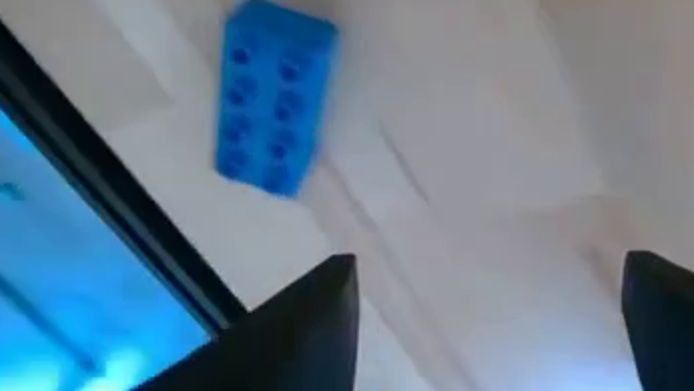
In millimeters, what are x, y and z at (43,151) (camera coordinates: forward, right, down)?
(294, -126, -19)

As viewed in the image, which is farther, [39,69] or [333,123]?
[39,69]

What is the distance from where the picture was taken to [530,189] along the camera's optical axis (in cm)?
23.8

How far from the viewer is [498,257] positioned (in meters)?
0.265

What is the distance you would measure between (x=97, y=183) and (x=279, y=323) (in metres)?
0.236

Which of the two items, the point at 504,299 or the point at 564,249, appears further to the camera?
the point at 504,299

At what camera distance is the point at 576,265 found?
0.838 feet

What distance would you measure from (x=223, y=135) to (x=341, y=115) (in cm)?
4.3

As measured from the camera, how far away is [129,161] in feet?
0.971

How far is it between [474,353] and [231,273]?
0.408 feet

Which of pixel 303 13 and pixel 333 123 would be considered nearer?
pixel 303 13

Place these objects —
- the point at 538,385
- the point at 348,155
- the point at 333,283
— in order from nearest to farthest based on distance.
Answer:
the point at 333,283
the point at 348,155
the point at 538,385

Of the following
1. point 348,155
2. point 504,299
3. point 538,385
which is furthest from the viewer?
point 538,385

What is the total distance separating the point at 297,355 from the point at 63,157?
0.818 feet

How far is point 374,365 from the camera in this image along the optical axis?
345mm

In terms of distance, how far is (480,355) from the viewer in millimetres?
313

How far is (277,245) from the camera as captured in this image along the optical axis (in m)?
0.303

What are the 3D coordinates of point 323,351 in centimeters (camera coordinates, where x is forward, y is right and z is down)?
(8.0, -0.2, 1.9)

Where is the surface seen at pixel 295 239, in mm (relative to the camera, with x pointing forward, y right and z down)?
(297, -21, 19)

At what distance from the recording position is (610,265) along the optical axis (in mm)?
249

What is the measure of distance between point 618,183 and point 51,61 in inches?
8.76

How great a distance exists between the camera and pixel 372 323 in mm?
322

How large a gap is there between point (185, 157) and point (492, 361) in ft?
0.562
